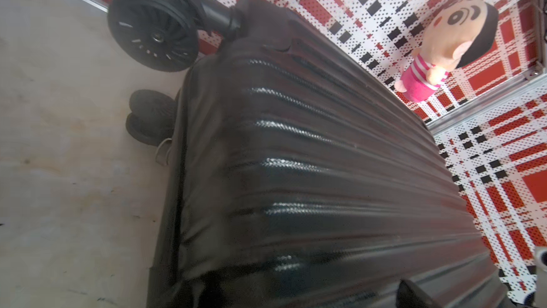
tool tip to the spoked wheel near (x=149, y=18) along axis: 107 millimetres
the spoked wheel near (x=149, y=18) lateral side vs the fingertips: left
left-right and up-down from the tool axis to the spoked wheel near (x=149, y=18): left: 96 millimetres, up: 110 millimetres
